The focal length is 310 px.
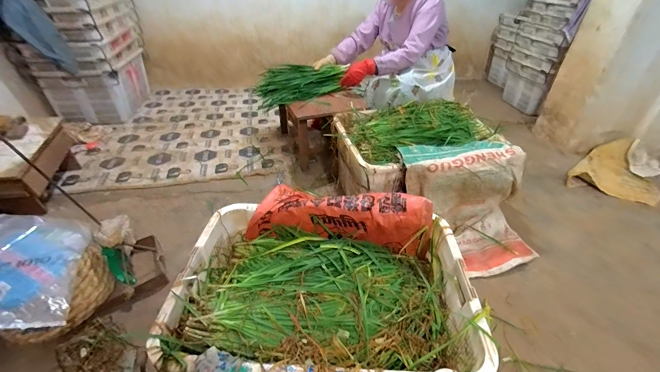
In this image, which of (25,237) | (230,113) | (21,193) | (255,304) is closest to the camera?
(255,304)

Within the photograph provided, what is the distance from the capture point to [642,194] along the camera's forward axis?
5.315ft

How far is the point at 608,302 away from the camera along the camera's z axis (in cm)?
115.5

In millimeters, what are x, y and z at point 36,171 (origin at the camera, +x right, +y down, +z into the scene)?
(-1262, -61, 1333)

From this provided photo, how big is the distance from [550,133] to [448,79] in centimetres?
90.6

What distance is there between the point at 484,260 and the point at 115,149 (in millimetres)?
2131

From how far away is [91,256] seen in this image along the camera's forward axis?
1041mm

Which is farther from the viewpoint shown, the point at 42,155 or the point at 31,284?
the point at 42,155

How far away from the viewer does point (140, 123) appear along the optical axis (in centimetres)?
225.1

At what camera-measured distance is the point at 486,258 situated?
1.24 metres

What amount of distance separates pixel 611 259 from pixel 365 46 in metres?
1.57

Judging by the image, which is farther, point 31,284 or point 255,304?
point 31,284

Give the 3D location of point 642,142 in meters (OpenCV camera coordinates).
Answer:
(1.915, -0.268, 1.899)

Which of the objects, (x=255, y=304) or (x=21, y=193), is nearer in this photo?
(x=255, y=304)

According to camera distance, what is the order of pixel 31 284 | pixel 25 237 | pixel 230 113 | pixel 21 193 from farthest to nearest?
1. pixel 230 113
2. pixel 21 193
3. pixel 25 237
4. pixel 31 284

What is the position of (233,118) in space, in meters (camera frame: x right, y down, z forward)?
(-0.718, -0.502, 2.301)

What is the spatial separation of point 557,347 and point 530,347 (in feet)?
0.29

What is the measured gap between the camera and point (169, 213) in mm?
1480

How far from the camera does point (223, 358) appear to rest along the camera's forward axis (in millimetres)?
577

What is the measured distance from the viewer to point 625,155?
74.07 inches

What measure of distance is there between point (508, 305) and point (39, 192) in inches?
79.10

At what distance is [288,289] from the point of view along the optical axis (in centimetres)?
78.3

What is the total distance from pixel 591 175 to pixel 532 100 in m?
0.93
